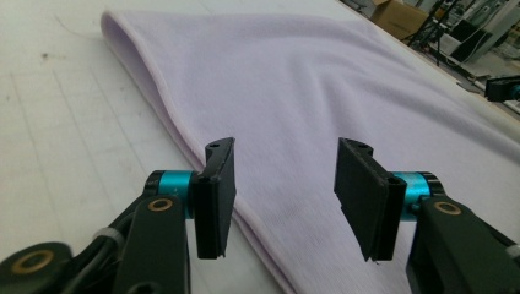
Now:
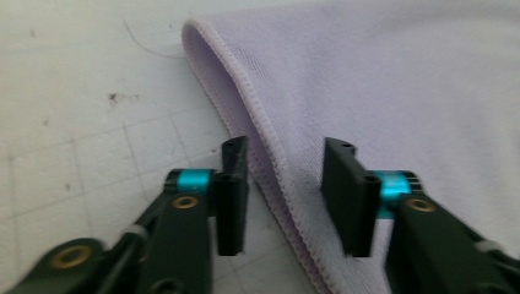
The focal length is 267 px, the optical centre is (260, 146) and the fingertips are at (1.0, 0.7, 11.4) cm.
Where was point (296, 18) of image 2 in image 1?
[185, 22]
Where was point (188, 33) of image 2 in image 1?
[105, 22]
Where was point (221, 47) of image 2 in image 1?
[134, 34]
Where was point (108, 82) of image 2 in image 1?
[41, 47]
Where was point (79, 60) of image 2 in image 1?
[16, 32]
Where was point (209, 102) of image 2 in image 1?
[124, 70]
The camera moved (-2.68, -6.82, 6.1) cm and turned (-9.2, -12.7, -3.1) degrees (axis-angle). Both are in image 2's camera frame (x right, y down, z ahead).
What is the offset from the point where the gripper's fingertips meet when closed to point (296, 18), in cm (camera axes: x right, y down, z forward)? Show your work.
Match in image 1: (185, 22)
Lens distortion: small
Without the rotation = (185, 22) rotated by (9.2, 12.7, 3.1) degrees = (250, -32)
Disparity in y = -32 - 18 = -50 px
Pixels from centre = -32 - 146 = -178 px
Depth = (focal length × move down - pixels from centre × move ahead) / disparity = (267 × (-6.82) - (-178) × 6.1) / (-50) = (-1820.94 - (-1085.8)) / (-50) = -735.14 / (-50) = 14.7 cm
Right of the camera = (x - centre x) × depth / focal length = (296 - 260) × 14.7 / 267 = 2.0 cm
Down from the camera = (y - centre y) × depth / focal length = (18 - 146) × 14.7 / 267 = -7.0 cm
Offset = (right, down, depth) - fingertips = (2.0, -7.0, 14.7) - (1.0, 0.7, 11.4) = (1.0, -7.7, 3.3) cm
Between the fingers? no
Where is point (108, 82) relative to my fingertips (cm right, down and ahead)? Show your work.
Match in image 1: (41, 47)
Lens distortion: small
Without the rotation = (41, 47) rotated by (9.2, 12.7, 3.1) degrees = (121, 3)
Disparity in y = 3 - 82 = -79 px
Pixels from centre = 3 - 146 = -143 px
Depth = (focal length × move down - pixels from centre × move ahead) / disparity = (267 × (-6.82) - (-143) × 6.1) / (-79) = (-1820.94 - (-872.3)) / (-79) = -948.64 / (-79) = 12.0 cm
Right of the camera = (x - centre x) × depth / focal length = (108 - 260) × 12.0 / 267 = -6.8 cm
Down from the camera = (y - centre y) × depth / focal length = (82 - 146) × 12.0 / 267 = -2.9 cm
Offset = (right, down, depth) - fingertips = (-6.8, -2.9, 12.0) - (1.0, 0.7, 11.4) = (-7.8, -3.6, 0.6) cm
Between the fingers? no
